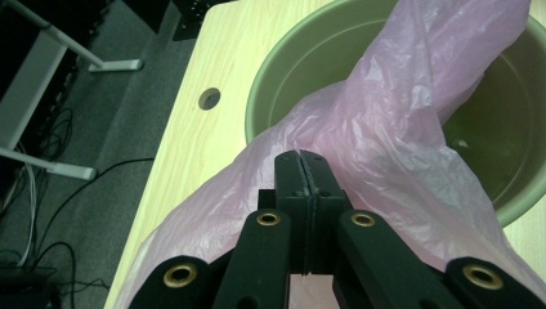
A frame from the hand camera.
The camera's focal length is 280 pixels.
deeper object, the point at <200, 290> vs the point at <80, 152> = point at <80, 152>
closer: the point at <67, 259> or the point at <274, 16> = point at <274, 16>
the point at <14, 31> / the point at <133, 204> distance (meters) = 1.23
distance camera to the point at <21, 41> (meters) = 1.61
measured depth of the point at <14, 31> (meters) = 1.58
